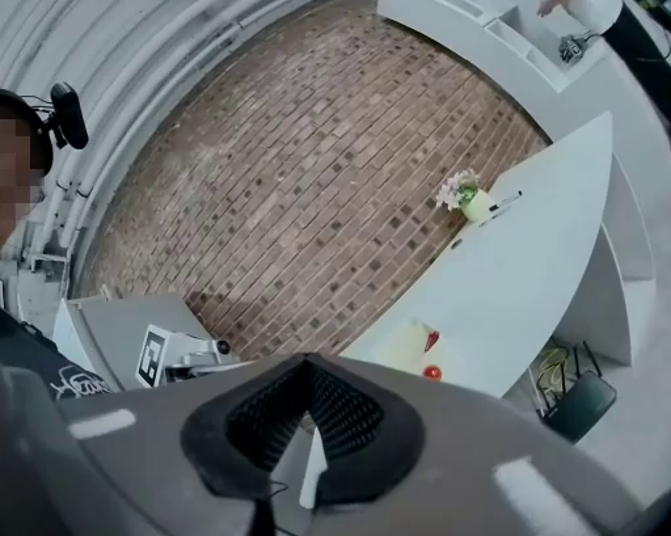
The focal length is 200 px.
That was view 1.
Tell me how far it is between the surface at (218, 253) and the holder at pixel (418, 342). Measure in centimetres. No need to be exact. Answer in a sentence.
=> The segment joining the surface at (218, 253) and the holder at pixel (418, 342) has a length of 90 cm.
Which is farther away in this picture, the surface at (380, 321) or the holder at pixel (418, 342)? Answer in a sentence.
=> As for the surface at (380, 321) and the holder at pixel (418, 342), the farther away is the surface at (380, 321).
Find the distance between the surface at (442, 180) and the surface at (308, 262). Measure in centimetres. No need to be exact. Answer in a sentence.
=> The 3D distance between the surface at (442, 180) and the surface at (308, 262) comes to 72 cm.
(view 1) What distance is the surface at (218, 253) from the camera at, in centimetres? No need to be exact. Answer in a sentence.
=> The depth of the surface at (218, 253) is 85 cm.
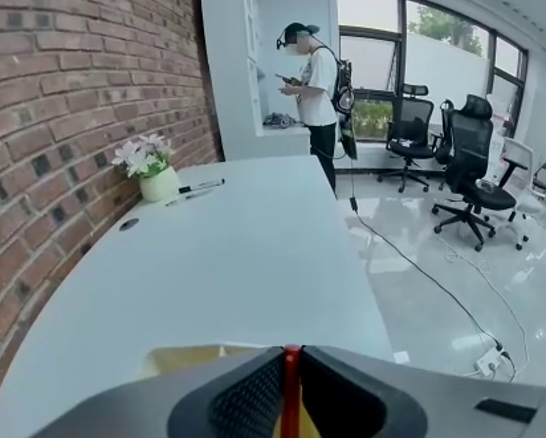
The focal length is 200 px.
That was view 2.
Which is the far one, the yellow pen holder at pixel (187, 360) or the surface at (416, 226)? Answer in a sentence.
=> Checking the yellow pen holder at pixel (187, 360) against the surface at (416, 226), the farther from the camera turns out to be the surface at (416, 226).
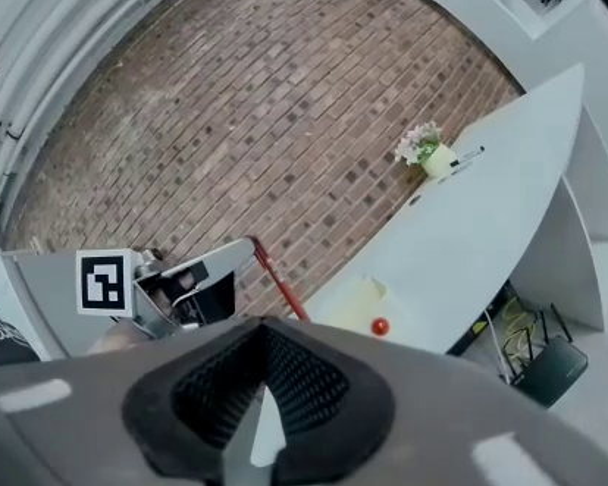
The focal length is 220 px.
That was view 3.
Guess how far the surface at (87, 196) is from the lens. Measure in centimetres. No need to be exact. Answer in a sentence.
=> The surface at (87, 196) lies at roughly 82 cm from the camera.
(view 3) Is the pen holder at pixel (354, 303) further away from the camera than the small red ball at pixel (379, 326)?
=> yes
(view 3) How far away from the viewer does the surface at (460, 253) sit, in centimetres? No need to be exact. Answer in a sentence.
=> The depth at the surface at (460, 253) is 43 cm.
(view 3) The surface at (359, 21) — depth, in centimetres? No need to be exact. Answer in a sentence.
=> Relative to the camera, the surface at (359, 21) sits at a depth of 78 cm.
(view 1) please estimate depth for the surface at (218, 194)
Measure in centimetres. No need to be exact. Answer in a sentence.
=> The camera's distance to the surface at (218, 194) comes out to 84 cm.
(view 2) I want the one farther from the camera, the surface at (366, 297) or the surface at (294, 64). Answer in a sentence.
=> Checking the surface at (366, 297) against the surface at (294, 64), the farther from the camera turns out to be the surface at (294, 64).
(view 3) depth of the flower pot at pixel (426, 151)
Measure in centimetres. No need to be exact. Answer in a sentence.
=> The depth of the flower pot at pixel (426, 151) is 73 cm.
